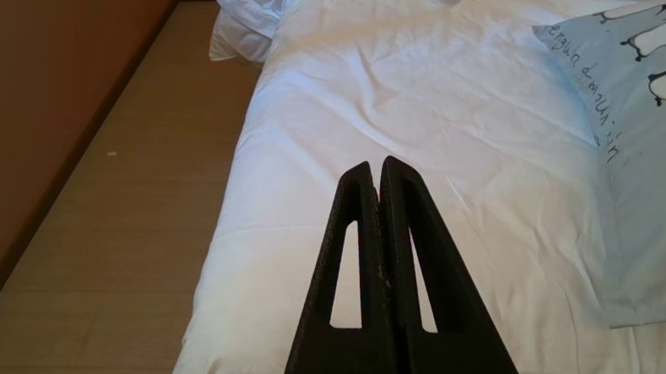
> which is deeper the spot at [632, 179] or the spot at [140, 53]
The spot at [140, 53]
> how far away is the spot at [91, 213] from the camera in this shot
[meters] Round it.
Approx. 1.4 metres
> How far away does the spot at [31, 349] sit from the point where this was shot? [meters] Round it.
Approx. 1.1 metres
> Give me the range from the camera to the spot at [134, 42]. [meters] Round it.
Approx. 2.1 metres
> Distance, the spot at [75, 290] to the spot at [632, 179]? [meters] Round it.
Approx. 1.3 metres
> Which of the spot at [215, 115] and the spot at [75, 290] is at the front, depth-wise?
The spot at [75, 290]
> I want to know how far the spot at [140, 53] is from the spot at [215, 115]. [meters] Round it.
Approx. 0.6 metres
